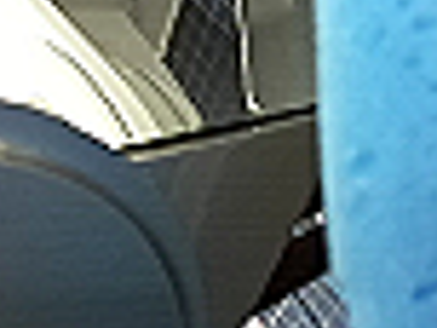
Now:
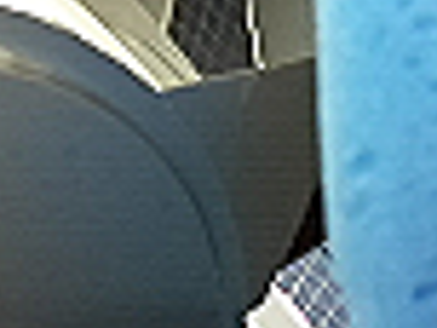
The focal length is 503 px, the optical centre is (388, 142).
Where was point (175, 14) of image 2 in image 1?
[170, 45]
